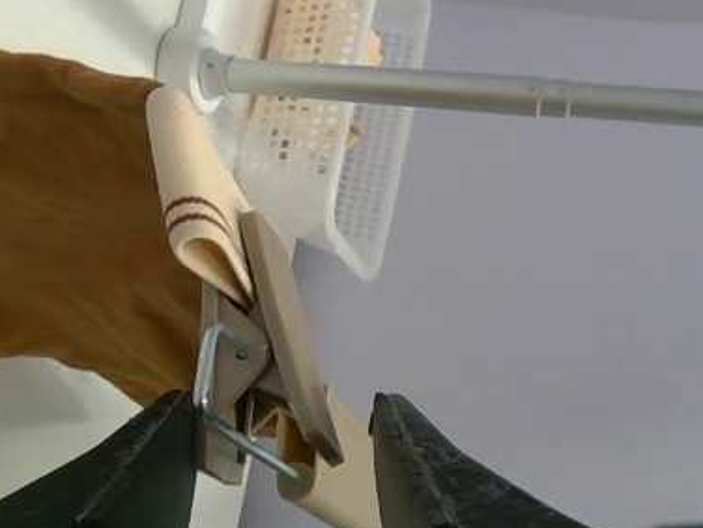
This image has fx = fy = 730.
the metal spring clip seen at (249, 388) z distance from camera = 15 centimeters
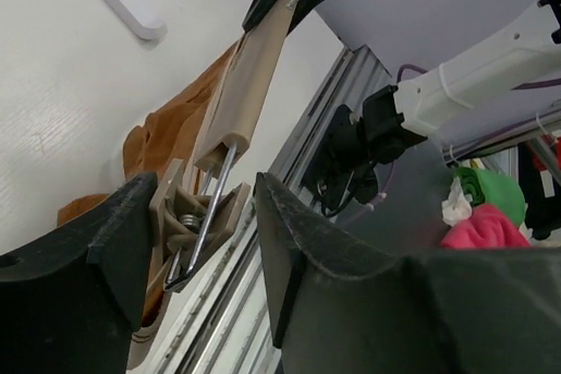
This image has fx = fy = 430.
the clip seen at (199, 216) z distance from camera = 14 centimeters
